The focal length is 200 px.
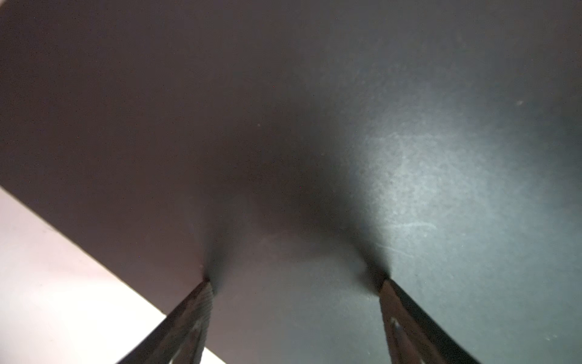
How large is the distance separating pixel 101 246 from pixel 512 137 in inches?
6.15

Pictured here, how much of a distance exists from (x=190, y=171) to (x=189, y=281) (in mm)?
53

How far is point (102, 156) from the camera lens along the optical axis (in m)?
0.068

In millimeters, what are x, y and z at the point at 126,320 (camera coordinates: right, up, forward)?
(-86, -69, 106)

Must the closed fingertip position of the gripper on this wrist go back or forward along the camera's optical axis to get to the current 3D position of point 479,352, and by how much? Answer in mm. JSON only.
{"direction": "forward", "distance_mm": 26}

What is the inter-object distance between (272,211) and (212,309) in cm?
6.4

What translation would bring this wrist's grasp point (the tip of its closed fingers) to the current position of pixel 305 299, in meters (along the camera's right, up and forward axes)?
(0.007, -0.004, 0.005)

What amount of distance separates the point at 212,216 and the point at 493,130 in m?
0.099

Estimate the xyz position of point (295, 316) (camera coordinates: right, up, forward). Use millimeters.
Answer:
(2, -66, 105)

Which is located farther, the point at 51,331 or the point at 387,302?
the point at 51,331

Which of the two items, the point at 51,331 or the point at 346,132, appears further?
the point at 51,331

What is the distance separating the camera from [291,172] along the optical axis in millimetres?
71

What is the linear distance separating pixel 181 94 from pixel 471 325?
6.64 inches

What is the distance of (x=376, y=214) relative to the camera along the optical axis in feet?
0.259

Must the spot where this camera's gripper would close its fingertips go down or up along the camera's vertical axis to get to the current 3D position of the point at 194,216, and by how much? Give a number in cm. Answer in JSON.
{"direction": "up", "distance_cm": 3.8}

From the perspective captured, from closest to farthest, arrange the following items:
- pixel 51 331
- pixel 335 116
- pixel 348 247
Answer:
pixel 335 116 → pixel 348 247 → pixel 51 331

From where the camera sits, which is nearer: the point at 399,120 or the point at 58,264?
the point at 399,120

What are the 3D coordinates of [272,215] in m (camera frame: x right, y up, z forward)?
(-0.008, -0.013, 0.078)

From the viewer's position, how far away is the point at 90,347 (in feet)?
0.383

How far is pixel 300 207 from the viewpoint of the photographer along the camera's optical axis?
3.04 inches

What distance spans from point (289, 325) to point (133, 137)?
0.108 m

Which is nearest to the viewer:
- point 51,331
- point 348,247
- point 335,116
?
point 335,116

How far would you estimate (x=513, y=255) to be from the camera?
8.8 cm

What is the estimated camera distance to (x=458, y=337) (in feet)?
0.372

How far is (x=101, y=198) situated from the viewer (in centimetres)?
7.5

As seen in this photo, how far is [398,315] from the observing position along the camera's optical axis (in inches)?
3.09

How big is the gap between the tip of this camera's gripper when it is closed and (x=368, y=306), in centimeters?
4.1
